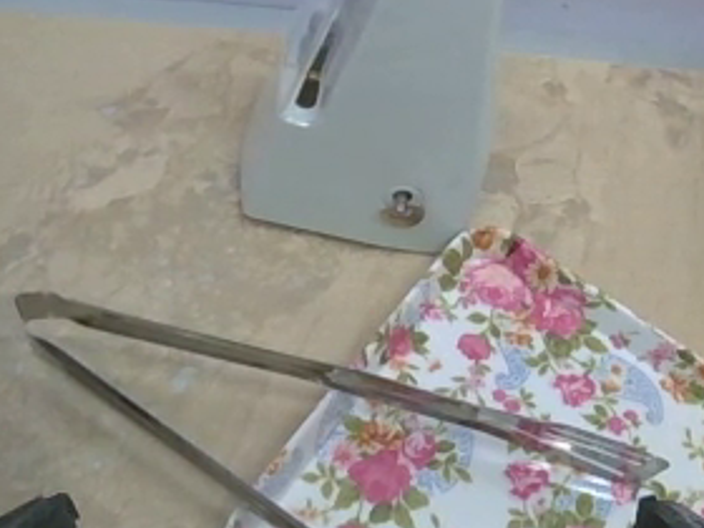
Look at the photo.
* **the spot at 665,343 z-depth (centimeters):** 45.6
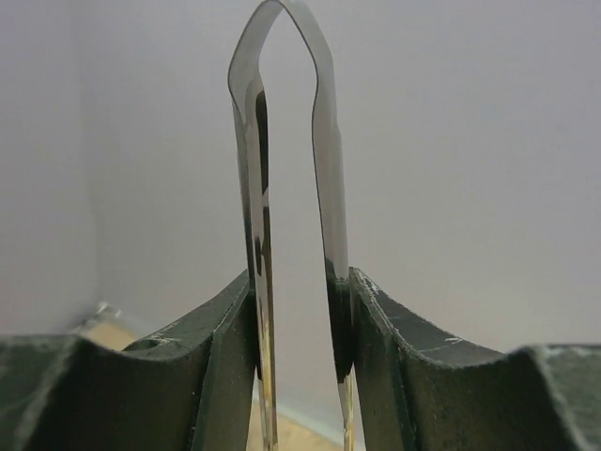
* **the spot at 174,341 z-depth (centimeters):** 7.5
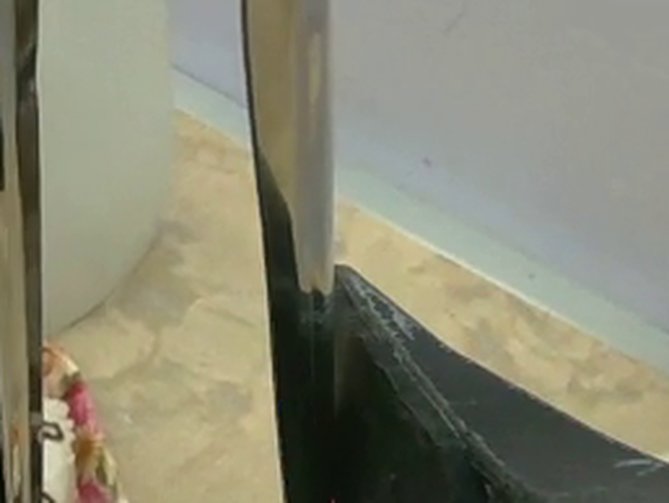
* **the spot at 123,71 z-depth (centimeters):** 29.0
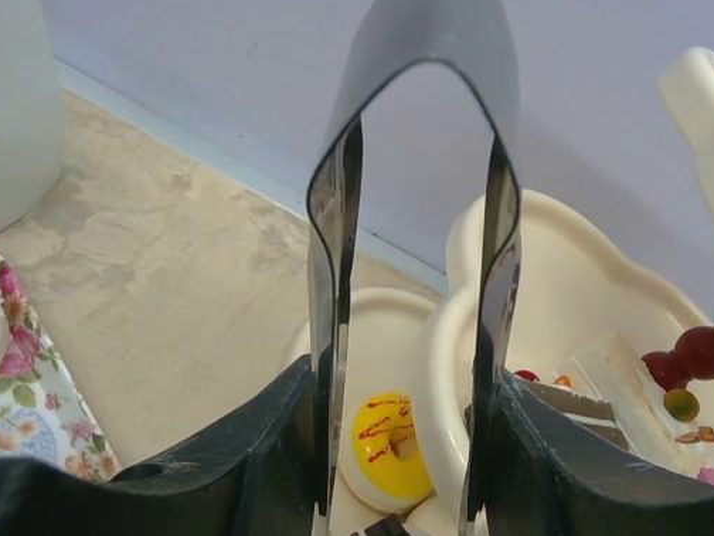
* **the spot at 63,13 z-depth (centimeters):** 38.4
